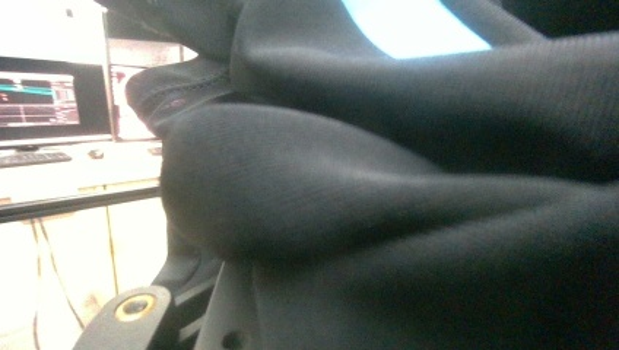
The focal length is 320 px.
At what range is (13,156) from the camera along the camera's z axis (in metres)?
1.17

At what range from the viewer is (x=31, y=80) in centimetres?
119.7

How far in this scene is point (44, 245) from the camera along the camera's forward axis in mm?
1087

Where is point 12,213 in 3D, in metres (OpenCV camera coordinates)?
(-0.706, 0.091, 0.747)

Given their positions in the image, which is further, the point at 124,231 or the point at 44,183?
the point at 124,231

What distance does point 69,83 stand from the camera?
4.210 feet

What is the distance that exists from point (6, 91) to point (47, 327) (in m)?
0.88

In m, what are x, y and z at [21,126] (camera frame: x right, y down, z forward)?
(-1.109, -0.189, 1.208)

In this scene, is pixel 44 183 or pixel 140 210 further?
pixel 140 210

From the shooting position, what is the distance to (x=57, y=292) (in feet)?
3.77

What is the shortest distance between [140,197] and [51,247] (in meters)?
0.48

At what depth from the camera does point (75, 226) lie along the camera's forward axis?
1.17 m

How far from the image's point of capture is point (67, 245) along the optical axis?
3.805 ft

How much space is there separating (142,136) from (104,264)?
2.039ft

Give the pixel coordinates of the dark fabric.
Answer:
[402, 181]

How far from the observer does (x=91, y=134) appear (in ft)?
4.53

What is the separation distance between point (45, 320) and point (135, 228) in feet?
1.37
